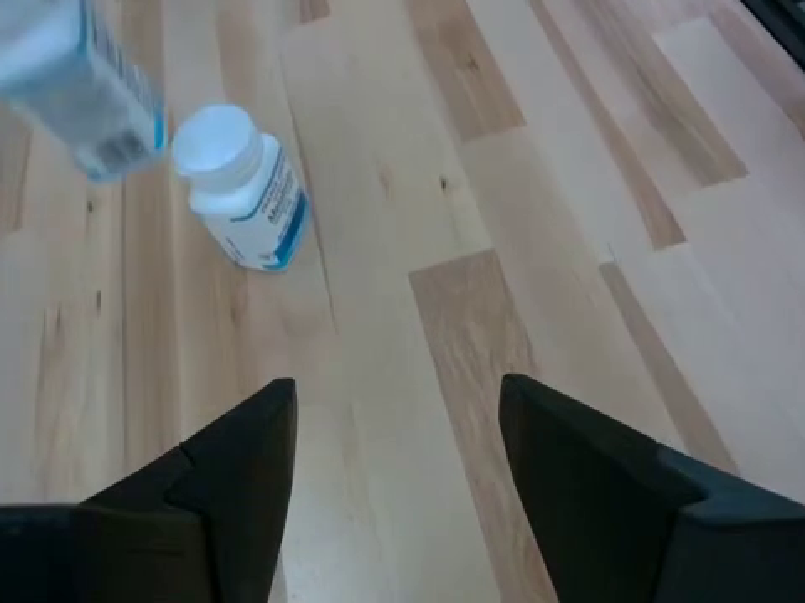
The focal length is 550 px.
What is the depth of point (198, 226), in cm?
33.1
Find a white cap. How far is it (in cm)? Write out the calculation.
Pixel: (217, 148)
Edge pixels: (189, 177), (249, 118)
Apparent span = sqrt((249 - 189)^2 + (177 - 118)^2) = 84 px
Physical span: about 3.7 cm
Distance from the camera = focal length * physical span / apparent span = 550 * 3.7 / 84 = 24.2 cm
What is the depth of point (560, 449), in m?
0.081
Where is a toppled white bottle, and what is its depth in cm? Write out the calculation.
Pixel: (57, 67)
Edge pixels: (11, 103), (106, 32)
Apparent span = sqrt((106 - 11)^2 + (103 - 32)^2) = 119 px
Physical span: about 4.2 cm
Distance from the camera = focal length * physical span / apparent span = 550 * 4.2 / 119 = 19.4 cm
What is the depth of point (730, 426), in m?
0.221
